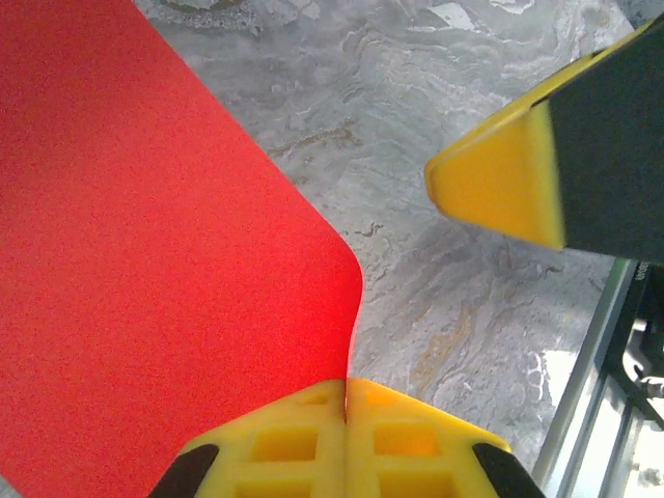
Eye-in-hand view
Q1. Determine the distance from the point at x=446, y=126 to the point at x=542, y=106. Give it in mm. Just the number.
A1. 154

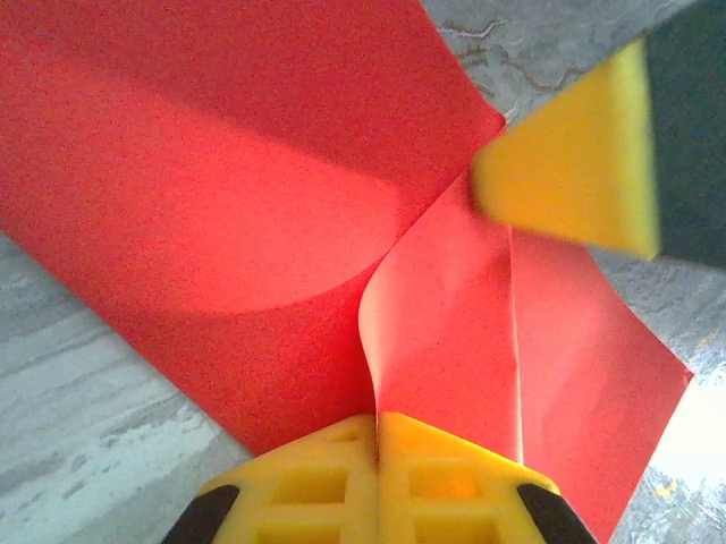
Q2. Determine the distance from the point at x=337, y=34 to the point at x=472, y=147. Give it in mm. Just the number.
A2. 41

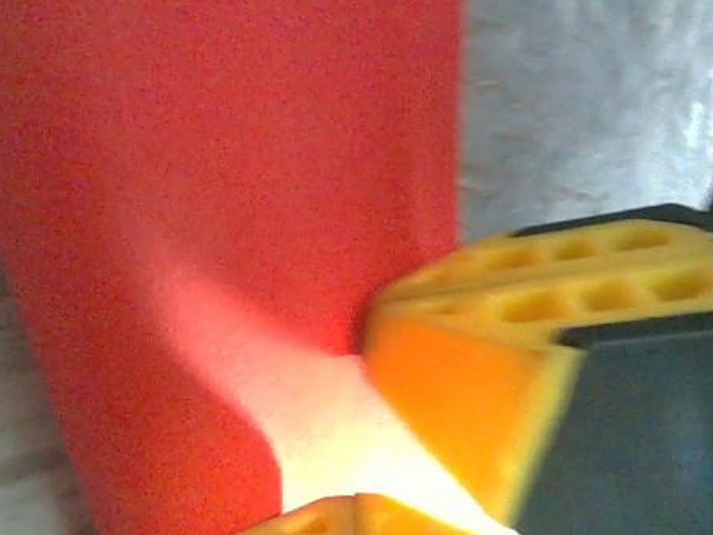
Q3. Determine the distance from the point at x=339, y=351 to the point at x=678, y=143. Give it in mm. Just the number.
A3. 253

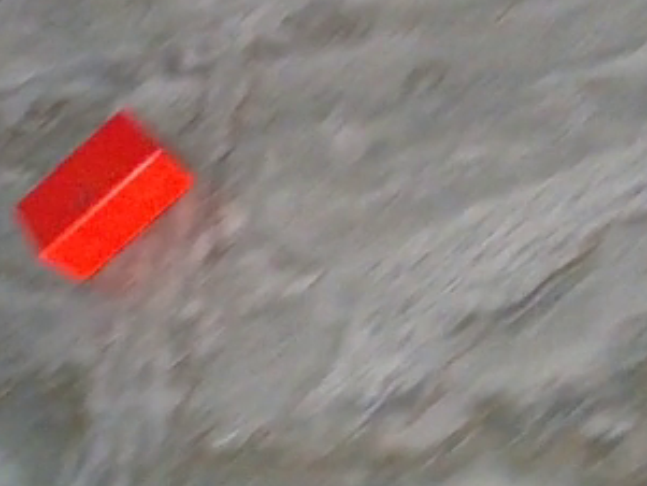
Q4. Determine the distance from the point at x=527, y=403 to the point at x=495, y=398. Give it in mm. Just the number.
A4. 9

